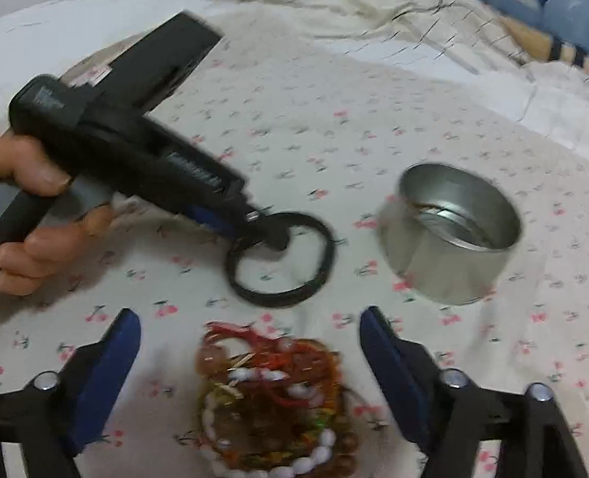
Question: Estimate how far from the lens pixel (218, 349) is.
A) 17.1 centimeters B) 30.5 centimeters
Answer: A

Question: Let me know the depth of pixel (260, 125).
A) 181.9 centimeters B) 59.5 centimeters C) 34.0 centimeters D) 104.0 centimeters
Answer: C

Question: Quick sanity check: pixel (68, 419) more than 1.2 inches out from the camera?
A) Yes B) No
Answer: A

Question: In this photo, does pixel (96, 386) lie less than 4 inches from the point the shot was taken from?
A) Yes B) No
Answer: A

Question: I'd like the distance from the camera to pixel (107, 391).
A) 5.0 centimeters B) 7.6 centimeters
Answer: B

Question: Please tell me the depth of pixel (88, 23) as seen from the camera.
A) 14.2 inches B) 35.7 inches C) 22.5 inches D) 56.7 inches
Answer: A

